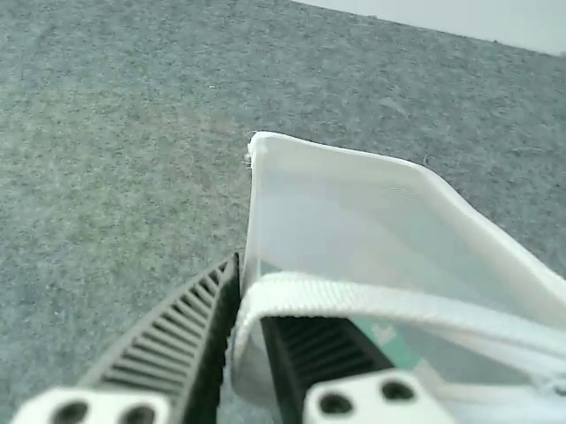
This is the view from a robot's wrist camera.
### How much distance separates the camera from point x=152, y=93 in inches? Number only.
12.6

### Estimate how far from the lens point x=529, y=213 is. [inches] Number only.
11.6

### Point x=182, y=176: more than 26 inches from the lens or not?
no

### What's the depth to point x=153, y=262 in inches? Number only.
9.6

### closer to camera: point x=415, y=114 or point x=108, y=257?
point x=108, y=257

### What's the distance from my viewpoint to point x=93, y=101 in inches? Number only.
12.1

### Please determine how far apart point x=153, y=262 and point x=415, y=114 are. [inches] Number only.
9.5

